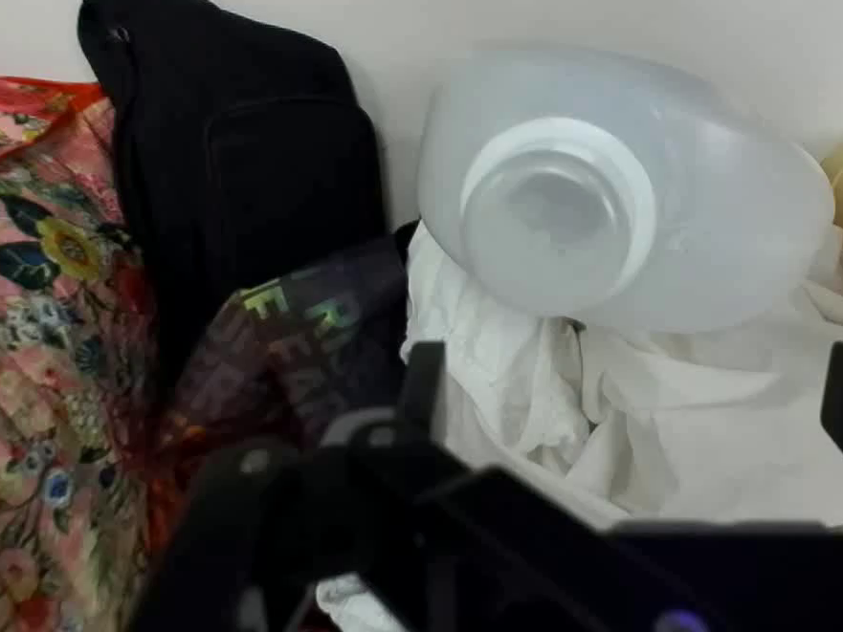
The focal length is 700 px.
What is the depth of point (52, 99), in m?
0.50
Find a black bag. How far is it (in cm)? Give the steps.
Pixel: (248, 171)
Endpoints: (119, 195), (375, 138)
Size in the image = √((375 - 119)² + (195 - 138)²) = 262 px
Physical size ≈ 16.8 cm
Depth = focal length × physical size / size in the image = 700 × 16.8 / 262 = 44.9 cm
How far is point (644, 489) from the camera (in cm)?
30.7
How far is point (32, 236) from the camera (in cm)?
40.5
